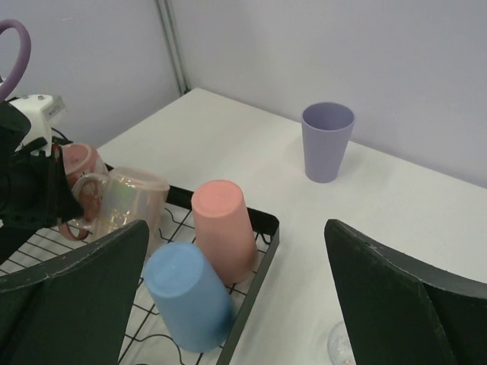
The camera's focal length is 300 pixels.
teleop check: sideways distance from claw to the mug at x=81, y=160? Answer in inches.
9.5 inches to the left

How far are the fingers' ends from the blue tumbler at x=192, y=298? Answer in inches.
approximately 6.6 inches

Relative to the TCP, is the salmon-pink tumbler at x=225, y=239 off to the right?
no

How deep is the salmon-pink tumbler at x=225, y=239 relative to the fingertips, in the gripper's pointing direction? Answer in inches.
approximately 4.0 inches

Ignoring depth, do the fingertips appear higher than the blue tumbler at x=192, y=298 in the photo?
yes

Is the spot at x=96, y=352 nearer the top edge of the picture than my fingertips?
no

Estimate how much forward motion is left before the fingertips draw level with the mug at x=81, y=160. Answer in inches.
approximately 9.4 inches

